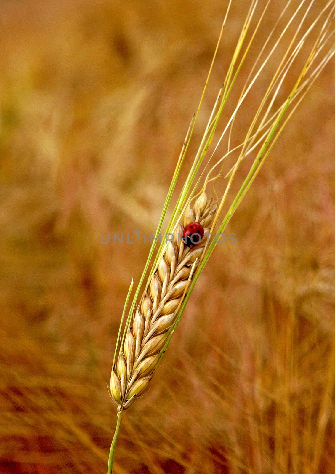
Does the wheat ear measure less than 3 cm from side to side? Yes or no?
yes

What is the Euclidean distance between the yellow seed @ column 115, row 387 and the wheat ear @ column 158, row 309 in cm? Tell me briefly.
Roughly 2.4 cm.

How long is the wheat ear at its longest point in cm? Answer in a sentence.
My estimate is 6.3 cm.

